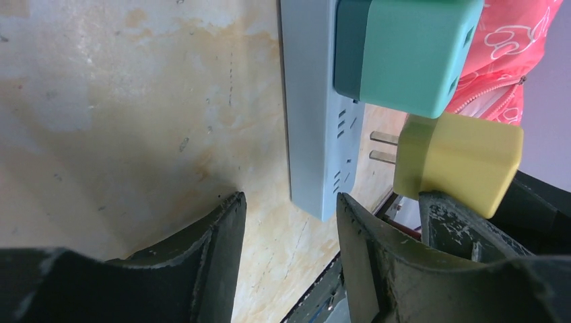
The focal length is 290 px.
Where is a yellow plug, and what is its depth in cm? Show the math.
Pixel: (458, 151)
Edges: (436, 190), (456, 115)
Size in pixels = √((456 − 436)² + (190 − 115)²) = 78 px
Actual size ≈ 3.4 cm
Distance from the camera = focal length × actual size / size in pixels = 290 × 3.4 / 78 = 12.6 cm
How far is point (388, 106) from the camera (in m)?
0.119
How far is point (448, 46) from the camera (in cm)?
9.3
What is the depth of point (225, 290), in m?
0.101
